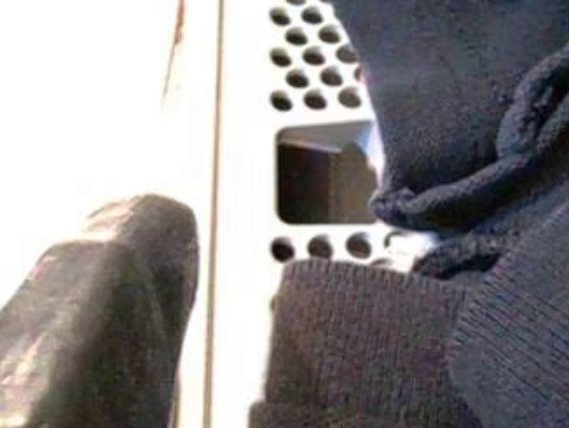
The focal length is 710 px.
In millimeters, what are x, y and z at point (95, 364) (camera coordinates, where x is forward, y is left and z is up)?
(65, 17, -13)

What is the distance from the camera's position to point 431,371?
104mm

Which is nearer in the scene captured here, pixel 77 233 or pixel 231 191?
pixel 77 233

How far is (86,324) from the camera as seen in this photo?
0.216ft

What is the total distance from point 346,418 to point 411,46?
0.067 m

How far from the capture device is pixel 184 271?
93mm

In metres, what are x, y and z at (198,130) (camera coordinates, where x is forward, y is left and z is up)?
(0.151, 0.018, 0.017)

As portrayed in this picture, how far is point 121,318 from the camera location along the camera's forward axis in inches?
2.80

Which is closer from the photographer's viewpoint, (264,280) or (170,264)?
(170,264)

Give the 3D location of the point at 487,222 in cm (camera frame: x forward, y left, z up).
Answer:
(11.7, -3.5, -0.1)

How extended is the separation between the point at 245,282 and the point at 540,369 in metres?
0.060

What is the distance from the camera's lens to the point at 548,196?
111 mm

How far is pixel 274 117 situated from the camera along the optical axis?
5.91 inches

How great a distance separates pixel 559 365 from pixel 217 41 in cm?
10.8

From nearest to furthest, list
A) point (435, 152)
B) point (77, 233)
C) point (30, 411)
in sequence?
point (30, 411) → point (77, 233) → point (435, 152)

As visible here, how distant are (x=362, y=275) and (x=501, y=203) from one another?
0.089 feet

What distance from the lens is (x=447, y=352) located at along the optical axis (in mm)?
101

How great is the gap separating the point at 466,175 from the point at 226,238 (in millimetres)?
48

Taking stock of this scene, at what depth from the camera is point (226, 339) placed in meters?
0.128

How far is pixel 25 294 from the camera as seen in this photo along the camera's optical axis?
0.237 ft

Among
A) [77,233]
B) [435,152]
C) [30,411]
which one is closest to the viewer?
[30,411]

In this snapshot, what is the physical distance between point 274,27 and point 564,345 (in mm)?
100
